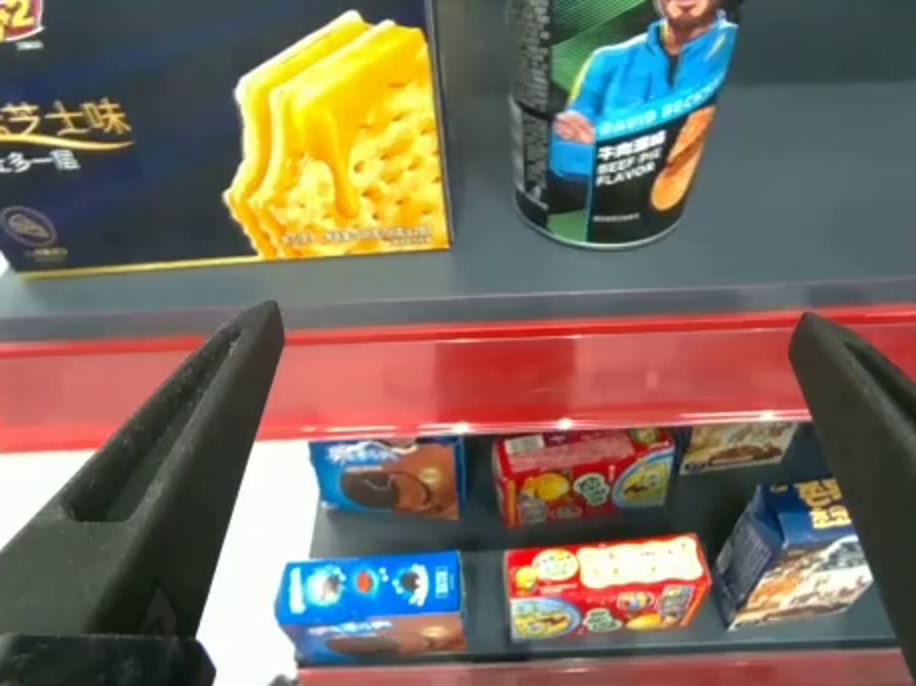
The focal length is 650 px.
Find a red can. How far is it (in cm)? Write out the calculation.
Position in the image: (593, 589)
Edges: (509, 596), (708, 578)
Span in pixels = sqrt((708 - 509)^2 + (596 - 578)^2) = 200 px
Physical span ≈ 15.9 cm
Depth = focal length * physical span / span in pixels = 650 * 15.9 / 200 = 51.7 cm
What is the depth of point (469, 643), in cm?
56.5
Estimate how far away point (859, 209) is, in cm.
27.0
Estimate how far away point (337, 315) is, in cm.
24.9
